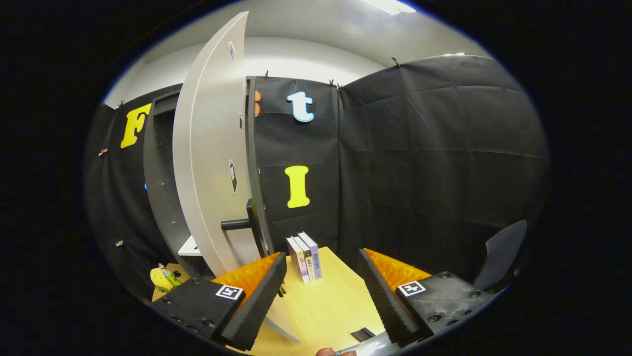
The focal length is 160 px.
Prompt: the camera and point (302,128) more than 130 centimetres apart? Write 1 for yes and 0 for no.
Response: 0

Prompt: Which object lies further away from the lens, point (424,186) or point (332,246)?
Response: point (332,246)

Prompt: Am I right that point (387,183) is closer to the camera than point (432,127), or not? Write 1 for yes and 0 for no.
Response: 0

Prompt: depth check: point (343,248) beyond point (395,142)? Write 1 for yes and 0 for no.
Response: 1

Prompt: Roughly how far is point (343,248) from point (395,142) in the actual scene?
Response: 93.4 centimetres

Prompt: Report the point-to-point distance between point (387,183) and point (332,246).
Response: 69.4 centimetres

